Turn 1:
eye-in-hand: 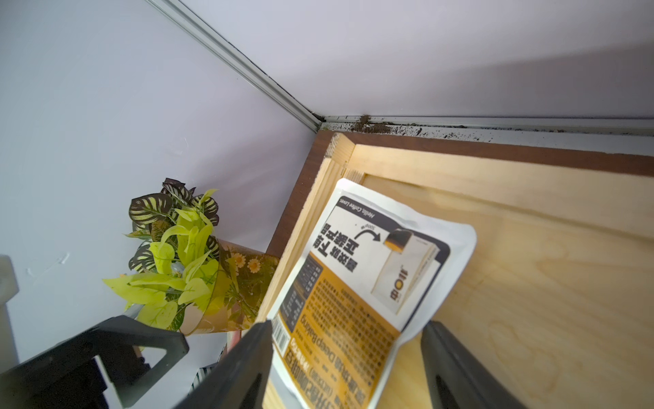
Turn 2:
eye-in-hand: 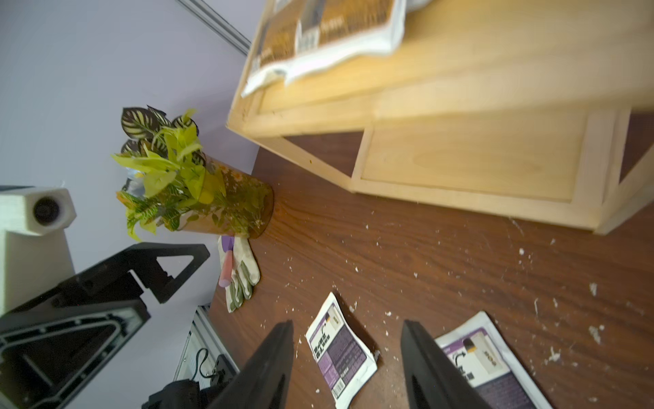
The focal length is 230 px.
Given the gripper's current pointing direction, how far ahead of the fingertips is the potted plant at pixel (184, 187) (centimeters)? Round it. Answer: About 33 cm along the axis.
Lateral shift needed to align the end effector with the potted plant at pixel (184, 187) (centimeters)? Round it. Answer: Should be 28 cm left.
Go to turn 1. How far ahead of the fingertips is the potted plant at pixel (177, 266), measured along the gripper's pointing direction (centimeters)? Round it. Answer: Approximately 22 cm.
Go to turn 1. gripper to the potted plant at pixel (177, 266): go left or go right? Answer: It's left for the potted plant at pixel (177, 266).
